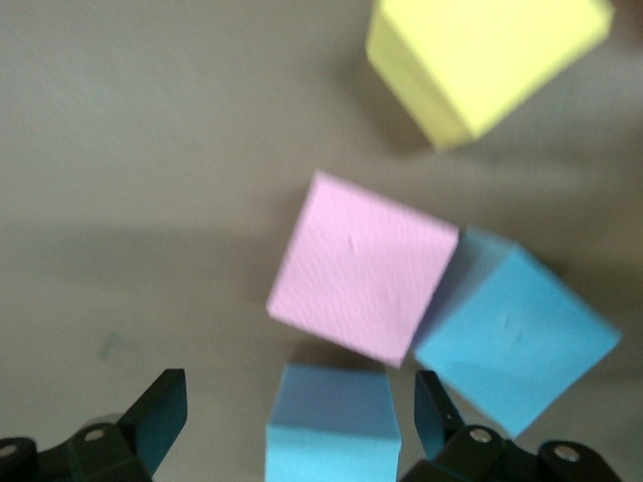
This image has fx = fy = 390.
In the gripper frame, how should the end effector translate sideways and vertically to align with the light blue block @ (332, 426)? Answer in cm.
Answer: right: 1.4, down: 2.2
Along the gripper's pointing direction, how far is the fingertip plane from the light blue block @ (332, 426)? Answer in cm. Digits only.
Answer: 1.2
